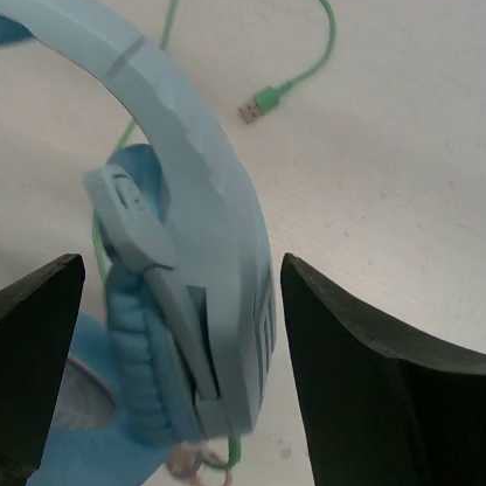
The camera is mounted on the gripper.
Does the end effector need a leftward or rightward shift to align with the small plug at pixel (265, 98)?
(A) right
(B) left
(A) right
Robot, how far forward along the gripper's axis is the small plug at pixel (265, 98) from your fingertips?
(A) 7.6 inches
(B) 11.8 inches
(A) 7.6 inches
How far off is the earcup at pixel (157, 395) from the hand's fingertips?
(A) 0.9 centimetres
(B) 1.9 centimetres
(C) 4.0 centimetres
(C) 4.0 centimetres
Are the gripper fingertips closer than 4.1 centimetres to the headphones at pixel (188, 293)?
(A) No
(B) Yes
(B) Yes
